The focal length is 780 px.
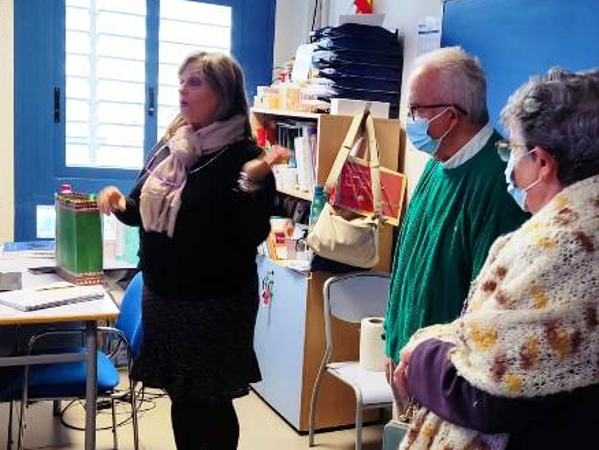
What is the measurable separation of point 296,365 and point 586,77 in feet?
8.28

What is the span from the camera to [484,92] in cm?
192

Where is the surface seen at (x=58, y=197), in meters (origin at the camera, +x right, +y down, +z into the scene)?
(-0.87, -0.10, 2.99)

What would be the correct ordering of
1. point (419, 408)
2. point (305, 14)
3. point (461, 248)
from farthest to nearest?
point (305, 14), point (461, 248), point (419, 408)

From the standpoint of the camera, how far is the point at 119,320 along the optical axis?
10.3 ft

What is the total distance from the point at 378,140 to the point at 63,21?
1.84 m

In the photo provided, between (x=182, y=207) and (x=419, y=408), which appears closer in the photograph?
(x=419, y=408)

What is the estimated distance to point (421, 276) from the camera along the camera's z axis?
6.19ft

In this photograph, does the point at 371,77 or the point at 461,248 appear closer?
the point at 461,248

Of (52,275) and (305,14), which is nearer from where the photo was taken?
(52,275)

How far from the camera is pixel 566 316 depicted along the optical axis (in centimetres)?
107

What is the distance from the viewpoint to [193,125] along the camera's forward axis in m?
2.44

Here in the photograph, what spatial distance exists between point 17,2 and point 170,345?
8.02 ft

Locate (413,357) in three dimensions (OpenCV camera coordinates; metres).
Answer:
(0.19, 0.22, 1.30)

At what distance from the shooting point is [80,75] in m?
4.31

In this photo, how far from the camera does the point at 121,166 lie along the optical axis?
447 centimetres

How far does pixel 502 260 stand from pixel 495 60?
174 centimetres

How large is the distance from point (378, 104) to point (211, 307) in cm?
152

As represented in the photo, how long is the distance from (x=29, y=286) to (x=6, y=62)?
1.69 m

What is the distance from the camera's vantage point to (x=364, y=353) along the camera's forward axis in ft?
10.4

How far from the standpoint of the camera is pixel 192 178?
7.83 ft

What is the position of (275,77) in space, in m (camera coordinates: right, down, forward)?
(-0.13, -0.86, 4.60)

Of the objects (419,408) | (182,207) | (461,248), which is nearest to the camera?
(419,408)
